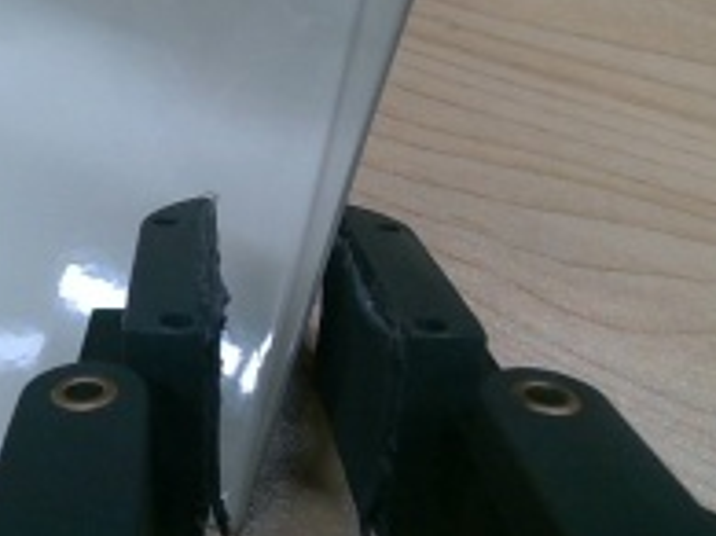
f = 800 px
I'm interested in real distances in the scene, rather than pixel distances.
Between the spot at (x=530, y=38) and the spot at (x=604, y=86), the distance is 16 millimeters.
The spot at (x=119, y=23) lies at roughly 136 millimeters from the camera.
Measured from the camera, the spot at (x=123, y=277) is 113 millimeters away.
Relative to the camera, the spot at (x=229, y=185) sits at a depth of 124 millimeters.
From the lens, the spot at (x=706, y=82) is about 156 millimeters away.
The range from the camera to the spot at (x=604, y=86) is 151 millimeters.
A string stretched from the spot at (x=446, y=42) to the spot at (x=706, y=82) would measure 47 millimeters.
